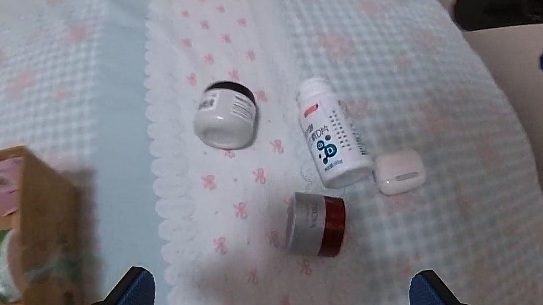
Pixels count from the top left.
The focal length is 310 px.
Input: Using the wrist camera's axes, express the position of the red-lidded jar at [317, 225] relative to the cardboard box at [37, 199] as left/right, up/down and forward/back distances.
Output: Right: 21.7 cm, down: 2.0 cm and forward: 5.7 cm.
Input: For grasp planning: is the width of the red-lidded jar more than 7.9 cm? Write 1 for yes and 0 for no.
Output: 0
